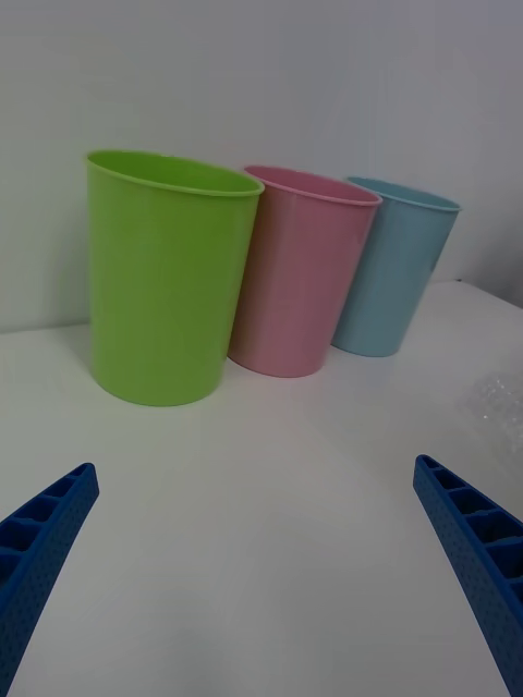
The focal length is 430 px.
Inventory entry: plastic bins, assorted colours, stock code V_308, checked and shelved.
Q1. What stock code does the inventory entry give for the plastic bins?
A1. The stock code given is V_308.

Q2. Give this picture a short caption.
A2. Three colourful bins on a white surface

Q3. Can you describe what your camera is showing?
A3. Green, pink and blue bins stand in a row on a white surface against a pale wall, with my blue gripper fingers at the lower edges of the view.

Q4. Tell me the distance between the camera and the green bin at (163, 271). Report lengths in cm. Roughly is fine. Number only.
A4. 35

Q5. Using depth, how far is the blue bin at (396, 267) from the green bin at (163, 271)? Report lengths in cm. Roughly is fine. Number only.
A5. 33

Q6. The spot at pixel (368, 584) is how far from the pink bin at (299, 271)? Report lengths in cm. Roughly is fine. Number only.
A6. 29

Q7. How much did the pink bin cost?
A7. I can't tell its price.

